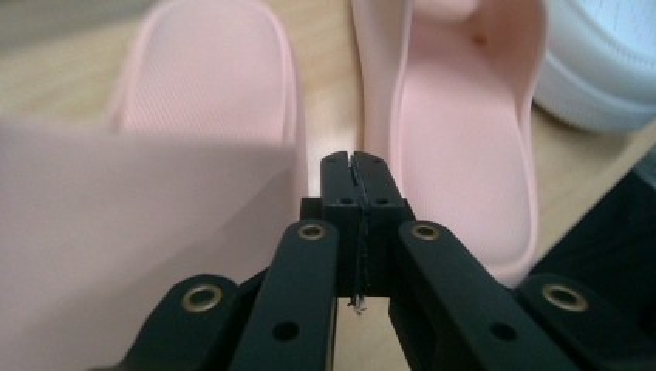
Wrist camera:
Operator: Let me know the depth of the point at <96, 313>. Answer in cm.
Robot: 13.5 cm
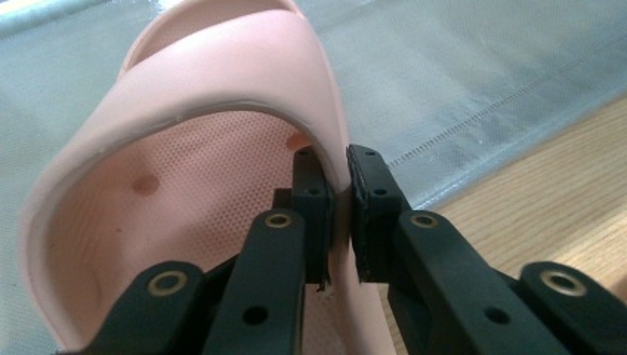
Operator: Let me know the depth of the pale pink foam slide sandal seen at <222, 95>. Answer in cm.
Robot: 8.1 cm
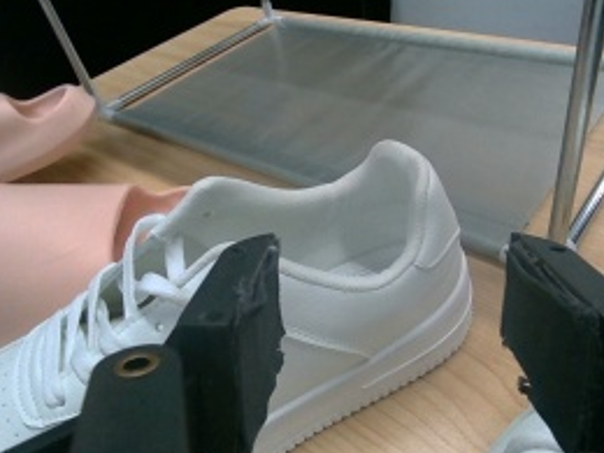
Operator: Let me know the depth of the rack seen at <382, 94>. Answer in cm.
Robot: 46.7 cm
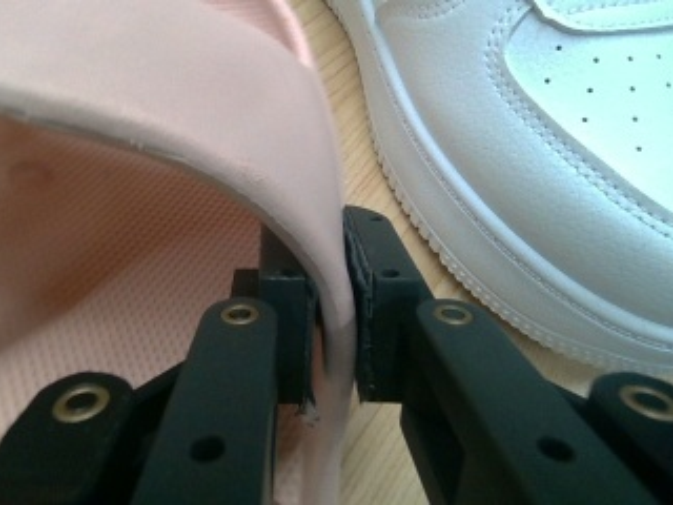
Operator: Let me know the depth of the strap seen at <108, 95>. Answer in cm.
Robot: 6.5 cm
